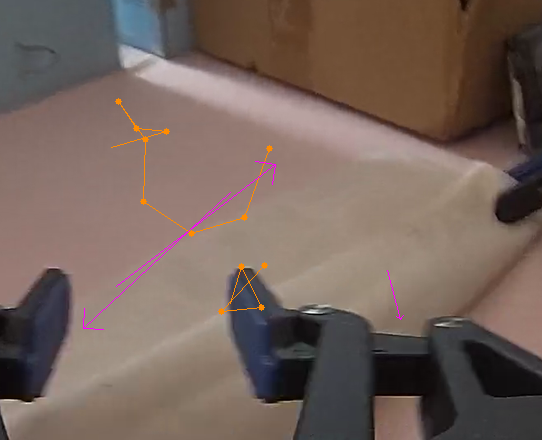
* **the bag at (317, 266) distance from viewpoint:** 278 mm
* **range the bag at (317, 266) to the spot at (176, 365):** 88 mm
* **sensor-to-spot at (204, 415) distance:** 200 mm
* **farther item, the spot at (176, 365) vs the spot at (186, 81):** the spot at (186, 81)
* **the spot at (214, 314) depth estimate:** 250 mm
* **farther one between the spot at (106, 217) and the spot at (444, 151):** the spot at (444, 151)
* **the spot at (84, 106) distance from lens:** 474 mm
